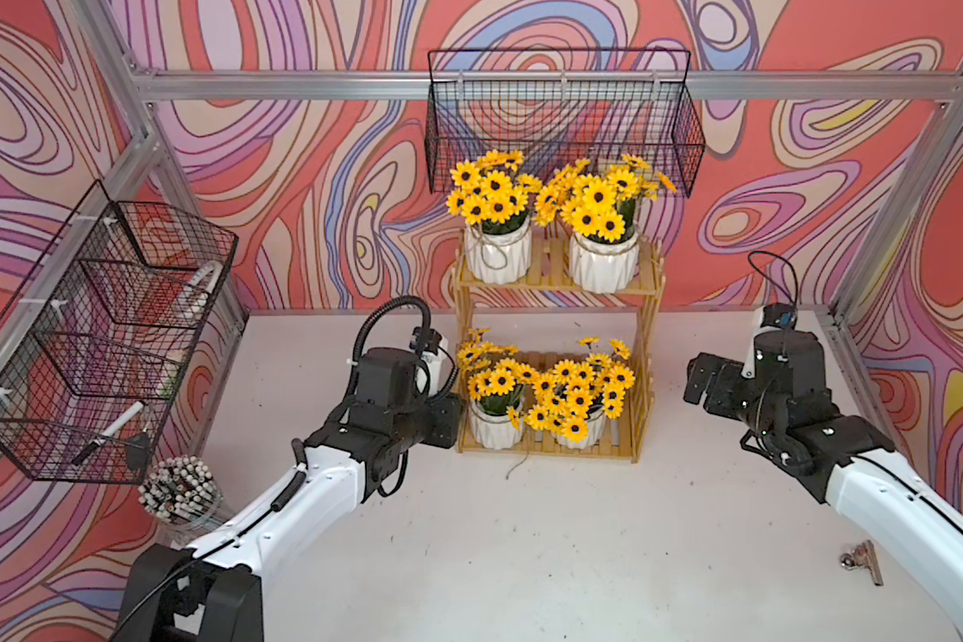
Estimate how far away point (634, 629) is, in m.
0.852
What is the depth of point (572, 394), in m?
0.881
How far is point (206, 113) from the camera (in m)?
0.953
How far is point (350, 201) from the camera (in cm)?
108.4
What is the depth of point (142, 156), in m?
0.922
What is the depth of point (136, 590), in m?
0.446
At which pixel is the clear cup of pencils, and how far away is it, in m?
(181, 493), 0.771 m
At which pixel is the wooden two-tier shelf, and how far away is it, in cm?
(548, 364), 89.9 cm
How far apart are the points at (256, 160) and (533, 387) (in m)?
0.583
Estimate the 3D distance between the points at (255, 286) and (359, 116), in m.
0.420
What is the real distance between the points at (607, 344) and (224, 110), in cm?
67.5
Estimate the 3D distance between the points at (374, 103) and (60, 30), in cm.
39.5
